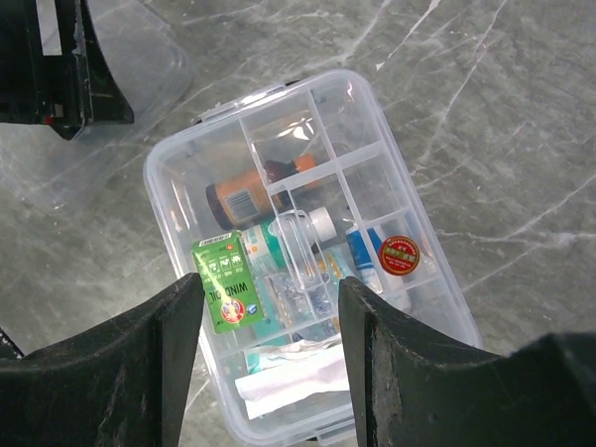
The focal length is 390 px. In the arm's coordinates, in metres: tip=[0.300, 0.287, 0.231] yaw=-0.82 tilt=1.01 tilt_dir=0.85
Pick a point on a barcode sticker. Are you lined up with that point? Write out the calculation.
Barcode sticker: at (240, 202)
Where the gripper would land, going straight down: (313, 282)
Error right in the picture ≈ -0.060 m
Error up in the picture ≈ 0.066 m
Picture right, in the arm's axes = (cos(yaw), sin(yaw)) = (cos(-0.82), sin(-0.82)) = (0.682, -0.731)
Picture up, in the arm's axes = (-sin(yaw), cos(yaw)) = (0.731, 0.682)
Move = error right · picture right + error up · picture up = -0.060 · (0.682, -0.731) + 0.066 · (0.731, 0.682) = (0.007, 0.089) m
Target = tip + move = (0.300, 0.287) + (0.007, 0.089) = (0.307, 0.376) m
Distance to move = √(0.007² + 0.089²) = 0.089 m
Lined up (within 0.02 m)? 0.089 ≥ 0.02, so no
